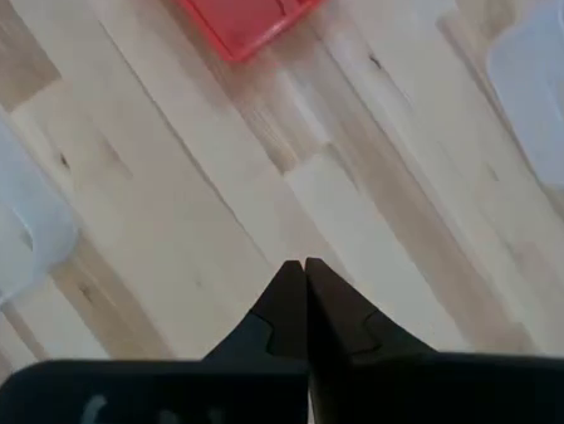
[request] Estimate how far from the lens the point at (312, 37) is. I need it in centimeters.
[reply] Around 29.0cm
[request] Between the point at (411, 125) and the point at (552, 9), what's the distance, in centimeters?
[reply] Around 13.6cm
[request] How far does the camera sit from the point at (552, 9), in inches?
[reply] Around 12.2in
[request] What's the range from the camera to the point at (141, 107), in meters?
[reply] Around 0.280m
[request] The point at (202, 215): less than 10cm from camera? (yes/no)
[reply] No
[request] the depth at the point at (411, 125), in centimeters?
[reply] Around 30.4cm
